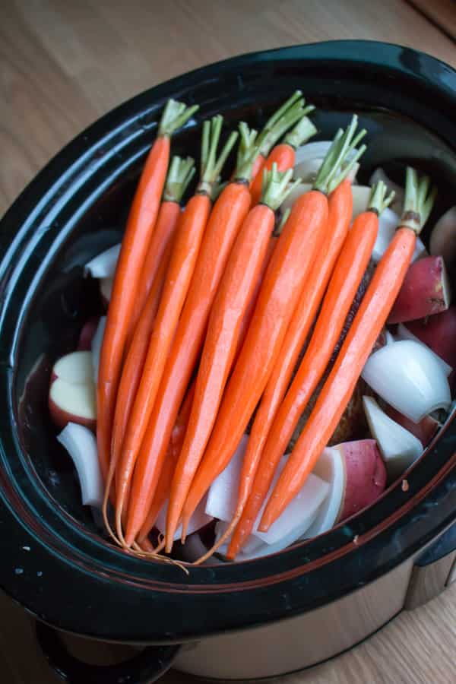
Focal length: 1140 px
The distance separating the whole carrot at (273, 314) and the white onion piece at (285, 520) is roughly 9.6 centimetres.
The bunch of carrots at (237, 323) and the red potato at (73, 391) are 9.6 centimetres apart.
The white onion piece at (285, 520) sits 52.4 centimetres from the camera.
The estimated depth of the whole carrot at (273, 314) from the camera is 53.5 centimetres.
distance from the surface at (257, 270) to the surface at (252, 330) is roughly 3.4 centimetres
